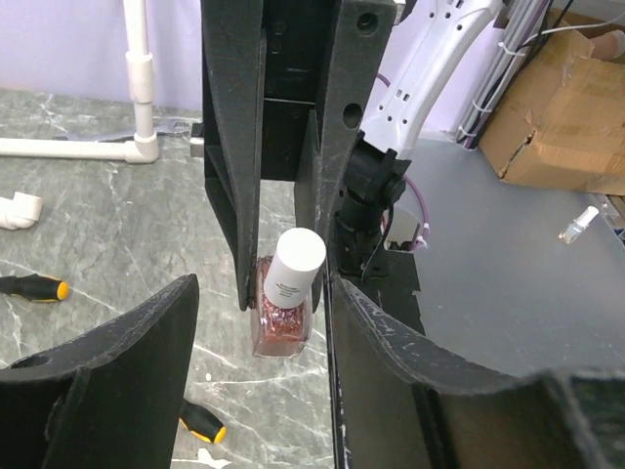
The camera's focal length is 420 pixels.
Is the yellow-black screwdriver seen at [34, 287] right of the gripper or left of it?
I'm going with left.
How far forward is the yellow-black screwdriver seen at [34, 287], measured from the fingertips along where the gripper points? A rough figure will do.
170 millimetres from the fingertips.
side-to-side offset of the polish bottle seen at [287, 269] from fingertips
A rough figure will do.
It comes to 8 millimetres to the right.
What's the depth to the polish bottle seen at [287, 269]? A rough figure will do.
The polish bottle seen at [287, 269] sits about 130 millimetres away.
